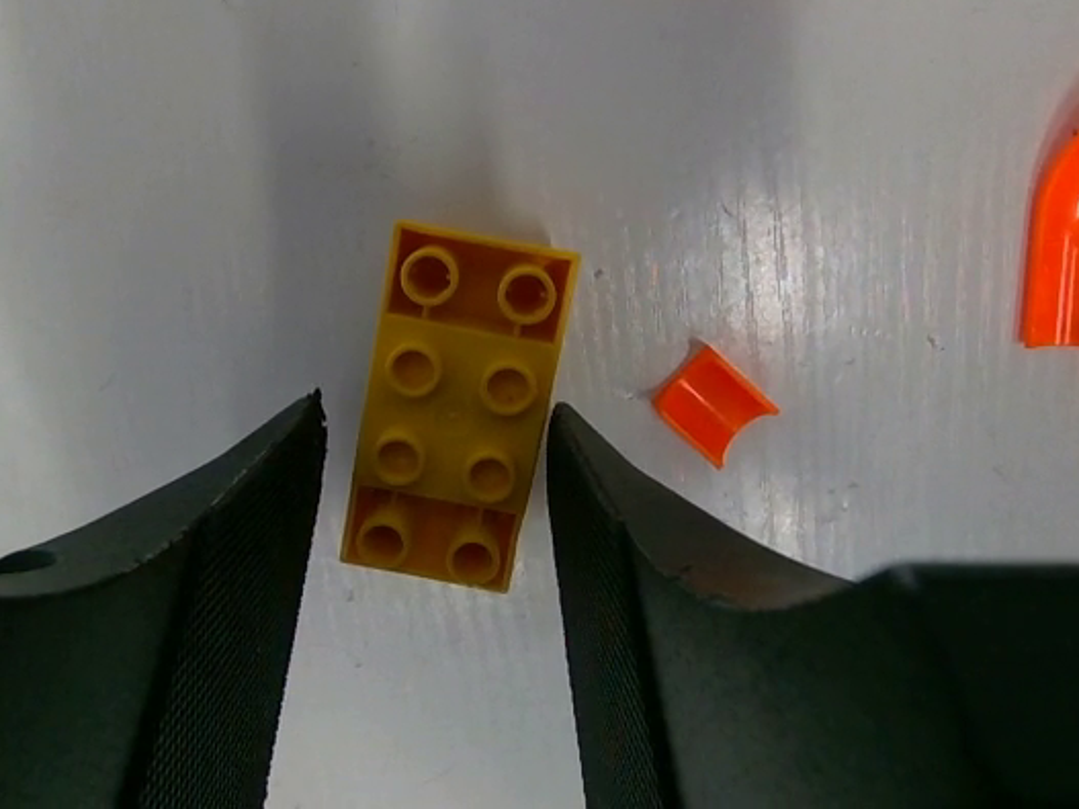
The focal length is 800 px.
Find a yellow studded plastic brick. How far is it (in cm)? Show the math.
Position in the image: (473, 308)
Edge pixels: (424, 577), (488, 239)
Span in pixels = sqrt((488 - 424)^2 + (577 - 239)^2) = 344 px
True span ≈ 6.1 cm
Depth = focal length * true span / span in pixels = 800 * 6.1 / 344 = 14.2 cm
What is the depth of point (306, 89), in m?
0.15
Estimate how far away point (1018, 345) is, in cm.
15.0
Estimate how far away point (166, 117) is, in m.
0.15
